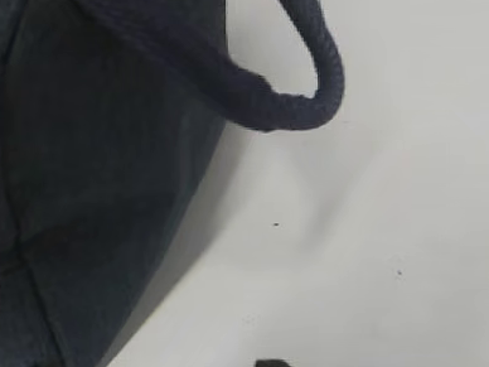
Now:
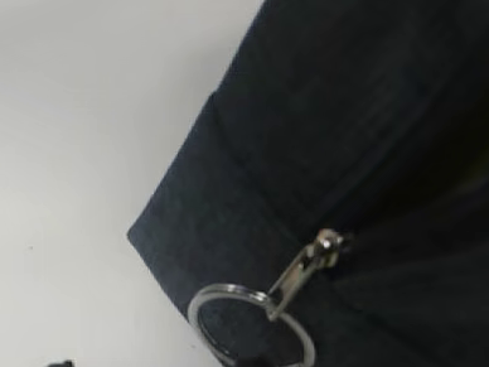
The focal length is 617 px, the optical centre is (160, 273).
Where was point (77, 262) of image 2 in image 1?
out of view
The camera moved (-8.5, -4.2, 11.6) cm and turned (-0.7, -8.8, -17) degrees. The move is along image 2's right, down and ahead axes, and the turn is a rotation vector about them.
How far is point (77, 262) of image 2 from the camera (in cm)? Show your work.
Match in image 1: out of view, so can't triangulate
Depth ≈ 24.6 cm
